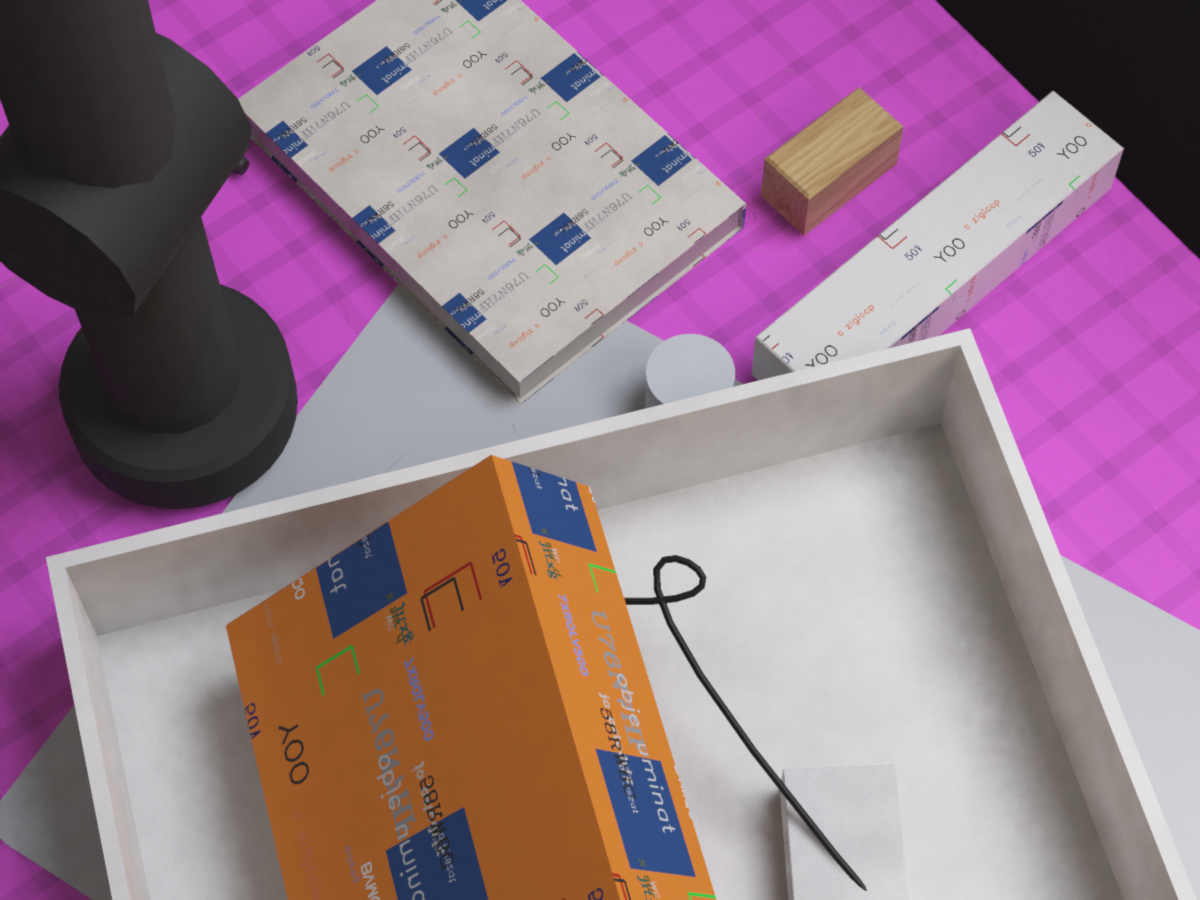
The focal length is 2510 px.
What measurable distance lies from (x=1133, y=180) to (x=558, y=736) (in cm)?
67.5

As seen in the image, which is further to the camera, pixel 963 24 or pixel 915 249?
pixel 963 24

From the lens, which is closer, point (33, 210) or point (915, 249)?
point (33, 210)

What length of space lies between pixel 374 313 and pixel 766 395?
8.20 inches

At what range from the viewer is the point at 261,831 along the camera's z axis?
3.444ft

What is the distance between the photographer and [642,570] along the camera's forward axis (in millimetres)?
1103

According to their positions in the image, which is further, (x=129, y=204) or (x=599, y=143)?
(x=599, y=143)

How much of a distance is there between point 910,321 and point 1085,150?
125 mm

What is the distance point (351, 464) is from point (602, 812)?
0.280 meters

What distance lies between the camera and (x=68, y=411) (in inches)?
43.53

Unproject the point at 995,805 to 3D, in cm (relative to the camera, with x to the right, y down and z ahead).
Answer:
(16.6, 14.9, 105.3)

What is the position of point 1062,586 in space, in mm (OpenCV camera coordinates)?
(188, 55, 1020)

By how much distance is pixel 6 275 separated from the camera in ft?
3.866

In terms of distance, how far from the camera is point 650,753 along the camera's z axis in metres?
0.953

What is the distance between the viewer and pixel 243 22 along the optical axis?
124.4 cm

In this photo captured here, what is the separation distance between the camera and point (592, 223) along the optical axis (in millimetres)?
1163

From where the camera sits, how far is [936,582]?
3.608 feet
